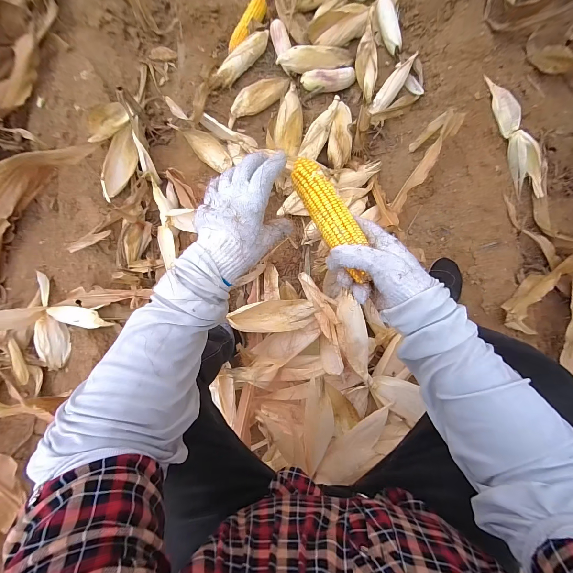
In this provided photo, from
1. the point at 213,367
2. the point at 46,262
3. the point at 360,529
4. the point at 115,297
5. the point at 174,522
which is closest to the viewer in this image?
the point at 360,529

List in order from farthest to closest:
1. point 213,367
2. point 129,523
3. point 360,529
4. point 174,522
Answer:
point 213,367 → point 174,522 → point 360,529 → point 129,523

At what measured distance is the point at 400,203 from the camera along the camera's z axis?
0.767 meters

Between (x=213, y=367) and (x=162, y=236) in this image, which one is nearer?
(x=213, y=367)

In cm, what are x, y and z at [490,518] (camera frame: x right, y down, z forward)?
(21.3, 24.2, 28.4)

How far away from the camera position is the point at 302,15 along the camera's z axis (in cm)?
89.4

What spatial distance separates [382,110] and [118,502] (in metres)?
1.044

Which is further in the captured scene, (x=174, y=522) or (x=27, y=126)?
(x=27, y=126)

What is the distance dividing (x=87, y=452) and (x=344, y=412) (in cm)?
55.7

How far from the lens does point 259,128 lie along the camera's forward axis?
91.0cm

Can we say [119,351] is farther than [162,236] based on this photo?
No

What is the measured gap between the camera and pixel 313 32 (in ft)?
2.854

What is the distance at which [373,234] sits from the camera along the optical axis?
0.355m

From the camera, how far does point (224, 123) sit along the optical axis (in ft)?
2.897

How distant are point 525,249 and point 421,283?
29.05 inches

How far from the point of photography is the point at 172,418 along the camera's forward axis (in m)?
0.306

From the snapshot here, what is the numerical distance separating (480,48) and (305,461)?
1281 mm

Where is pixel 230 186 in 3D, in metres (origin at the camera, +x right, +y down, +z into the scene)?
(-0.069, -0.122, 0.334)

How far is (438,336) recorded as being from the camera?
30.2 cm

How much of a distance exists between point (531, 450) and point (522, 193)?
84.1 centimetres

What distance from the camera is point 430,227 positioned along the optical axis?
32.92 inches

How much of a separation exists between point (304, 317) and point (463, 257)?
0.485 metres

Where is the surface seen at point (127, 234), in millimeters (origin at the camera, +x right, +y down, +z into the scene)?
(-475, -156, 813)
